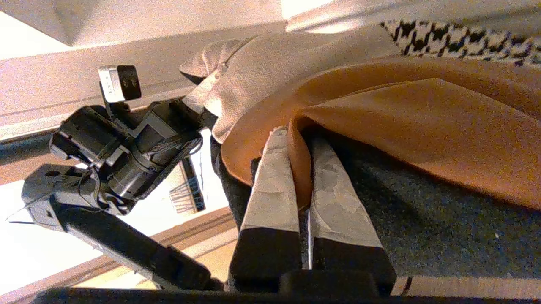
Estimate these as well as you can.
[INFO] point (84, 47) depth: 1.6 feet
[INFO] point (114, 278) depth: 4.3 feet
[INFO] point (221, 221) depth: 5.4 feet
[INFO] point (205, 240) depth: 5.2 feet
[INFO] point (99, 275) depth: 4.2 feet
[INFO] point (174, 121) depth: 1.1 feet
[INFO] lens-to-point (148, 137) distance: 1.1 feet
